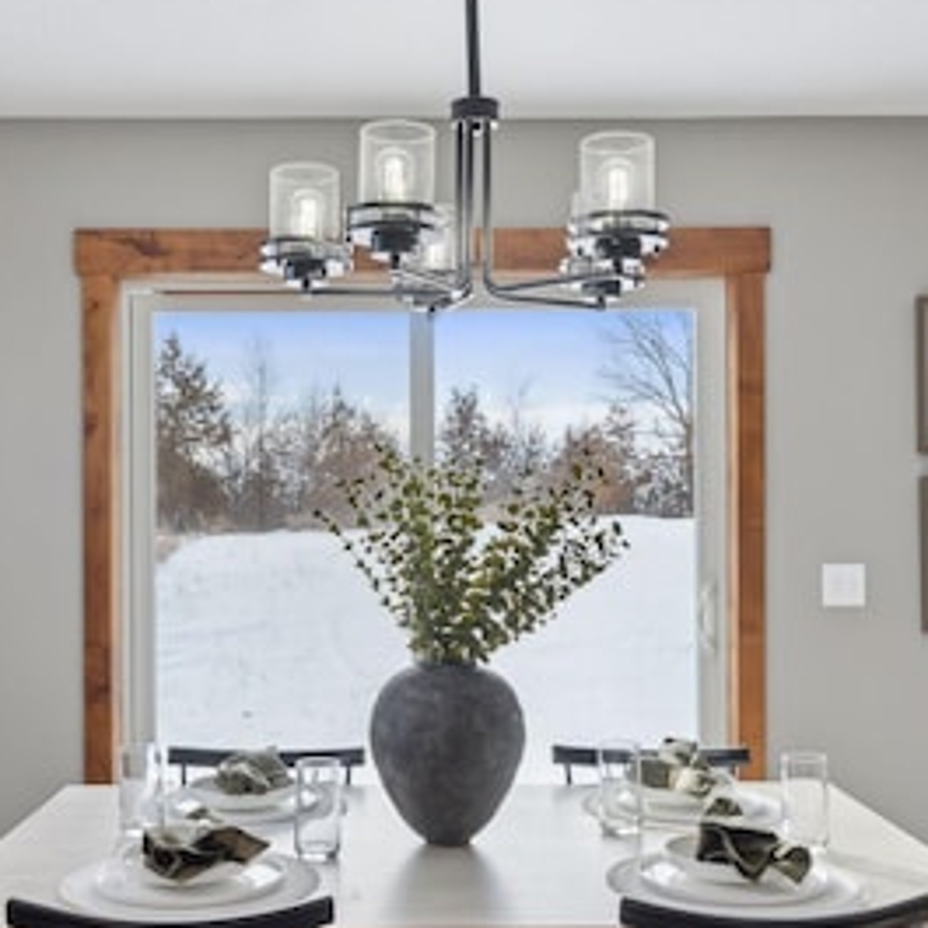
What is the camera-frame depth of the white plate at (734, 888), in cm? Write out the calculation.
Opposite edges: (607, 875), (859, 891)
Real span parallel to the image plane ≈ 35.7 cm
Span in the image = sqrt((859 - 607)^2 + (891 - 875)^2) = 253 px
Focal length ≈ 1500 px
Distance = focal length * real span / span in the image = 1500 * 35.7 / 253 = 211.7 cm
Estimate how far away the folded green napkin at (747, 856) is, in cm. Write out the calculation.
Opposite edges: (695, 844), (813, 864)
Real span parallel to the image plane ≈ 17.1 cm
Span in the image = sqrt((813 - 695)^2 + (864 - 844)^2) = 120 px
Distance = focal length * real span / span in the image = 1500 * 17.1 / 120 = 213.8 cm
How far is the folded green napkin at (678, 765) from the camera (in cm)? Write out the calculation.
Opposite edges: (629, 763), (726, 775)
Real span parallel to the image plane ≈ 16.8 cm
Span in the image = sqrt((726 - 629)^2 + (775 - 763)^2) = 98 px
Distance = focal length * real span / span in the image = 1500 * 16.8 / 98 = 257.1 cm
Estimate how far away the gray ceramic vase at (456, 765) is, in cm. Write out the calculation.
Opposite edges: (446, 661), (446, 848)
Real span parallel to the image plane ≈ 31.2 cm
Span in the image = 848 - 661 = 187 px
Distance = focal length * real span / span in the image = 1500 * 31.2 / 187 = 250.3 cm
